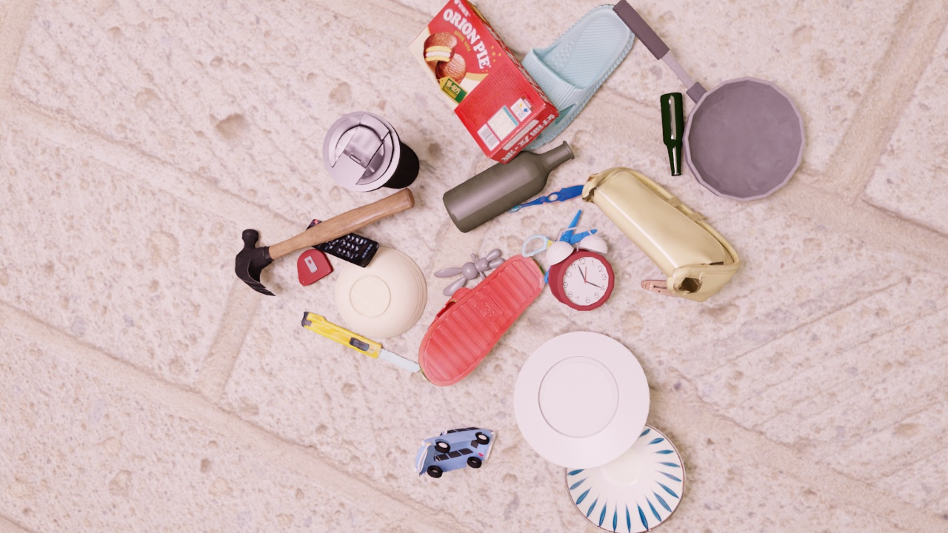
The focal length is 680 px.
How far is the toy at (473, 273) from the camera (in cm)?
107.9
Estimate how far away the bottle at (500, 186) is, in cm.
104.1
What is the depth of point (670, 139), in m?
1.008
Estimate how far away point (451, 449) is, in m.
1.021
